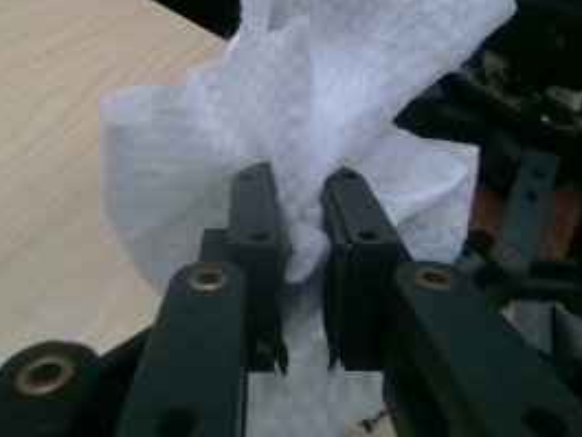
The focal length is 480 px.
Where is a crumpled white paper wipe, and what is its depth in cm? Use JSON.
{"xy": [332, 75], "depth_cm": 10.3}
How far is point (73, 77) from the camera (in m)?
0.379
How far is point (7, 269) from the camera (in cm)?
24.8
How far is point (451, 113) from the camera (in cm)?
17.2
